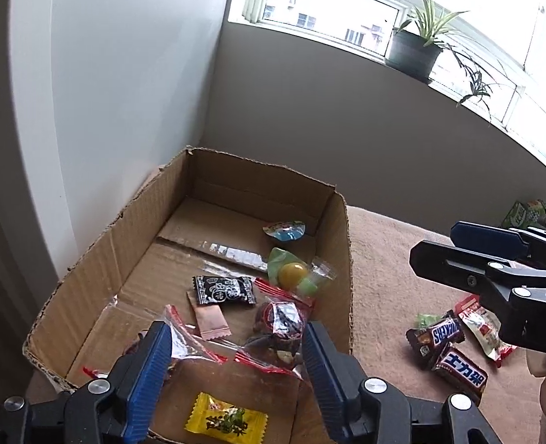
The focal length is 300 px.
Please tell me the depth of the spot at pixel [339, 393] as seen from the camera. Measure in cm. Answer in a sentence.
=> Seen from the camera, the spot at pixel [339, 393] lies at a depth of 7.0 cm.
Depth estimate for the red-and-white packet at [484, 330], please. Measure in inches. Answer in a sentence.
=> The camera is separated from the red-and-white packet at [484, 330] by 11.1 in.
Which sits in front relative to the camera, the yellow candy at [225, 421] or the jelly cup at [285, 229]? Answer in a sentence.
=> Out of the yellow candy at [225, 421] and the jelly cup at [285, 229], closest to the camera is the yellow candy.
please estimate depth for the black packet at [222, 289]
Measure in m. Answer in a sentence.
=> The z-distance from the camera to the black packet at [222, 289] is 0.235 m.
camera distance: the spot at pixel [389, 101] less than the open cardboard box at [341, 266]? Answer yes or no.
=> No
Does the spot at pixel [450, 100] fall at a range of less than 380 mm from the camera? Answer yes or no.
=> No
